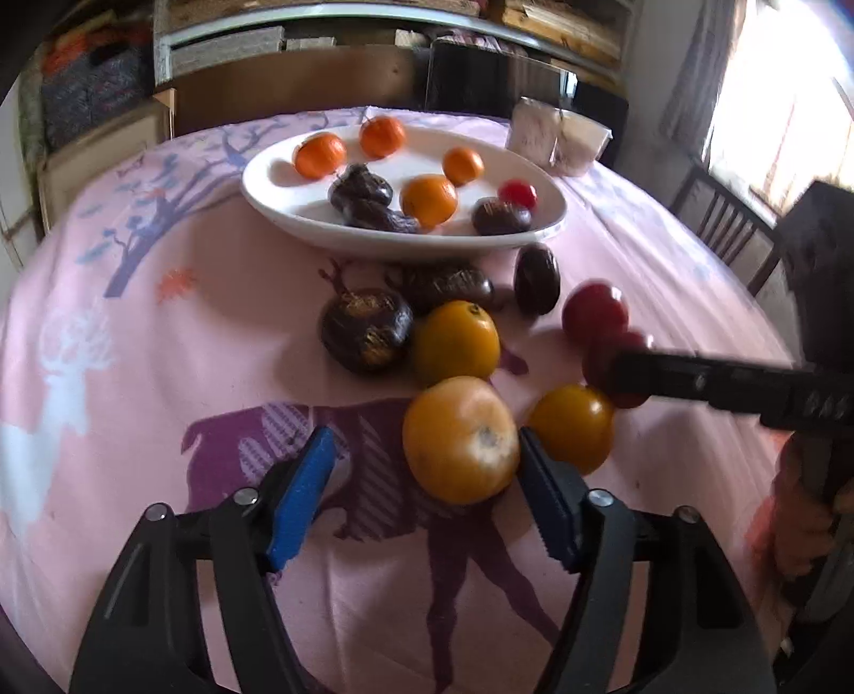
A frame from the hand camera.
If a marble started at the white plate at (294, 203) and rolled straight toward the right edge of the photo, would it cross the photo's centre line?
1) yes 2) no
1
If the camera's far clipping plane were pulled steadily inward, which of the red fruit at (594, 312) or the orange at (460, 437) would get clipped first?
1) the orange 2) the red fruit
2
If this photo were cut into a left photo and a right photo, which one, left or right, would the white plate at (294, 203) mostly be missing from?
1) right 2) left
1
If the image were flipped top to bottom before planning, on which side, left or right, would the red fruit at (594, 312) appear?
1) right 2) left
1
